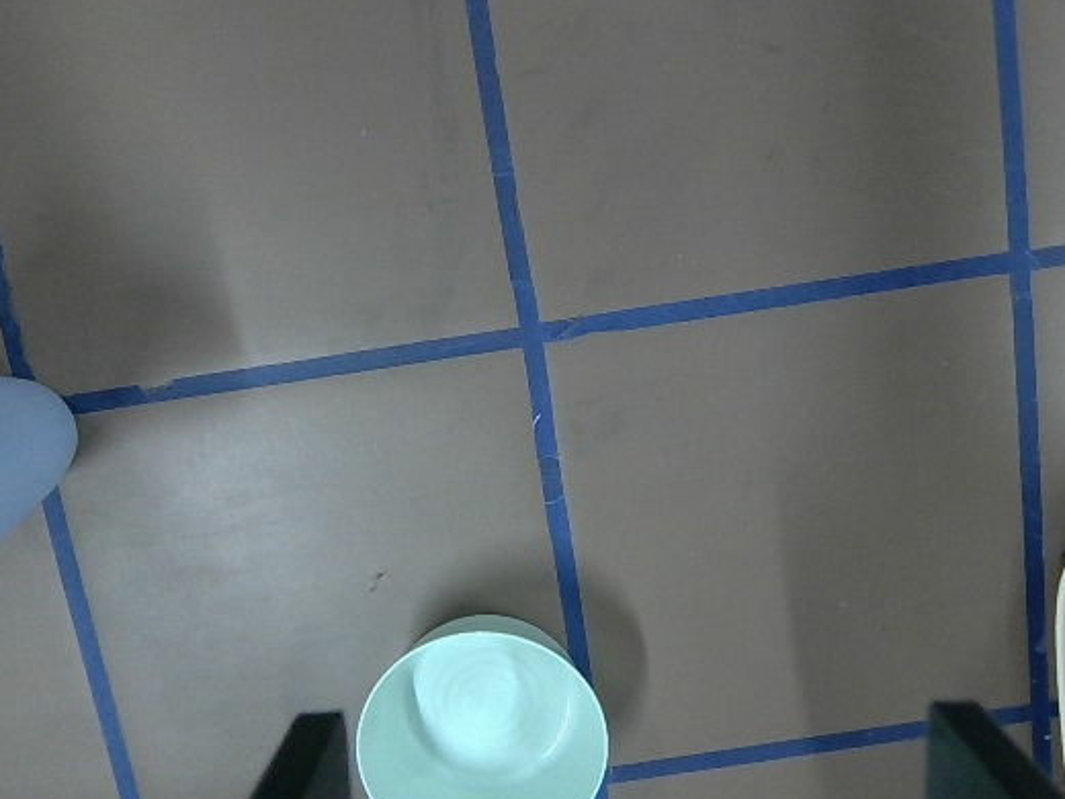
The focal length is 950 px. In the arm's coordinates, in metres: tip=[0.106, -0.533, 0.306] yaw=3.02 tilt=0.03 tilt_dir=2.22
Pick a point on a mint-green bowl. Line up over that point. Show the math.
Mint-green bowl: at (482, 732)
Where the gripper would land: (577, 427)
Gap right in the image: about -0.054 m
Gap up in the image: about -0.161 m
Image right, in the arm's axes = (cos(yaw), sin(yaw)) = (cos(3.02), sin(3.02)) = (-0.993, 0.121)
Image up, in the arm's axes = (-sin(yaw), cos(yaw)) = (-0.121, -0.993)
Move = gap right * image right + gap up * image up = -0.054 * (-0.993, 0.121) + (-0.161) * (-0.121, -0.993) = (0.073, 0.153) m
Goal = tip + move = (0.106, -0.533) + (0.073, 0.153) = (0.179, -0.380) m
Length of the move = sqrt(0.073^2 + 0.153^2) = 0.170 m
Lined up before the move (within 0.02 m)? 0.170 >= 0.02, so no
